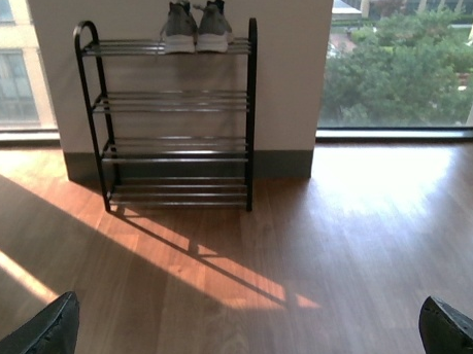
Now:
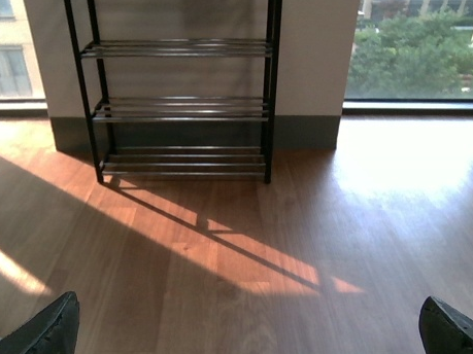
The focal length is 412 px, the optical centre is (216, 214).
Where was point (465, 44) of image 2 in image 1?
[462, 43]
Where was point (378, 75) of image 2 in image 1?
[374, 77]
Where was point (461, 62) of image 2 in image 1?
[457, 61]
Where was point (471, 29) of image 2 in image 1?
[468, 27]
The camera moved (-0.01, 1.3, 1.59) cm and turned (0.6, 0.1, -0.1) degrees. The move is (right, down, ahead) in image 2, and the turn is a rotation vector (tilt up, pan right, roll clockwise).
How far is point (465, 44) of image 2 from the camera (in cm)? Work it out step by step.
Match in image 1: (462, 43)
Lens distortion: small
Without the rotation = (462, 43) rotated by (-0.6, -0.1, 0.1) degrees = (460, 49)
Parallax in x = 460 - 465 = -5 px, too small to triangulate
Depth: about 154.5 cm
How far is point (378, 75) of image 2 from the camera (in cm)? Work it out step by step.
Match in image 1: (374, 77)
Lens distortion: small
Without the rotation = (374, 77) rotated by (-0.6, -0.1, 0.1) degrees = (373, 82)
Parallax in y = 82 - 75 = 7 px, too small to triangulate
Depth: about 161.3 cm
